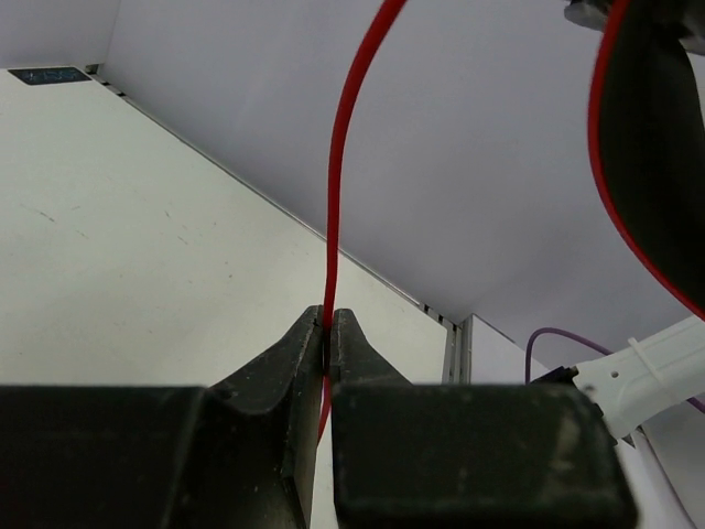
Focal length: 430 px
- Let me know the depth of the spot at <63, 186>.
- 18.1 inches
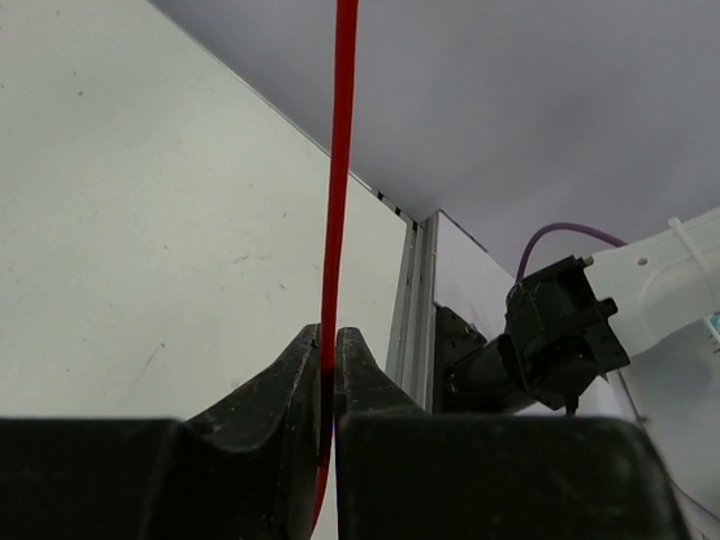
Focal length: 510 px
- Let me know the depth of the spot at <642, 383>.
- 29.5 inches
